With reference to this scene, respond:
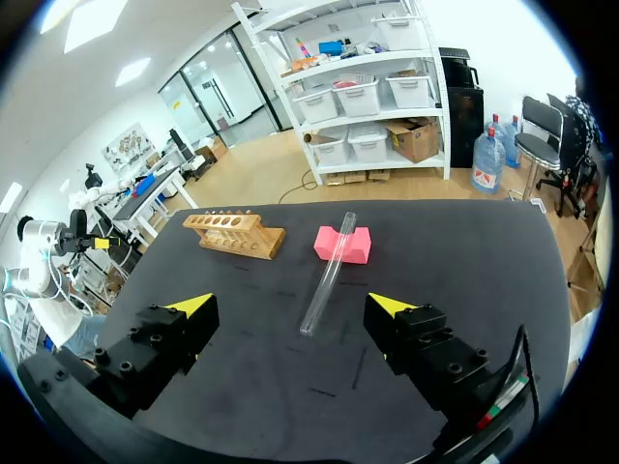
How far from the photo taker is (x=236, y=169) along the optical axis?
3.003m

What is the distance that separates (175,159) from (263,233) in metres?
4.394

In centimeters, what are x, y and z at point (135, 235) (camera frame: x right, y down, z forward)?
(-239.4, 15.4, 234.9)

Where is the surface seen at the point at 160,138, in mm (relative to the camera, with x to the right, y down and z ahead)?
(-3256, -2058, 3750)

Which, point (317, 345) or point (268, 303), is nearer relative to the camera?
point (317, 345)

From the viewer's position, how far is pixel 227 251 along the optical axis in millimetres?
443

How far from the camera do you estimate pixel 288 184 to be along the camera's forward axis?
6.861 feet

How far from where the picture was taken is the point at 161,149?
381.5 centimetres

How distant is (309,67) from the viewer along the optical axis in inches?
44.04

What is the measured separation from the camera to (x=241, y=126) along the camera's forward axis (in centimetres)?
424.9

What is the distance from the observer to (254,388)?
216 millimetres

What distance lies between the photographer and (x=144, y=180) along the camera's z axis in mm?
1670

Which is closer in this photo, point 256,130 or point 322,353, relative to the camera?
point 322,353

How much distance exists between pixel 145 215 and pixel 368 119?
393.0 cm

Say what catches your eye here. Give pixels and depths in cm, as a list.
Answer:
- pink block (359, 250): 28.0 cm
- test tube (327, 274): 29.9 cm

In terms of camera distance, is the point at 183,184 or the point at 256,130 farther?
the point at 256,130

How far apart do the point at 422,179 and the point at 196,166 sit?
3.672 metres

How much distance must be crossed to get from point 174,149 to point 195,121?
1.002 metres
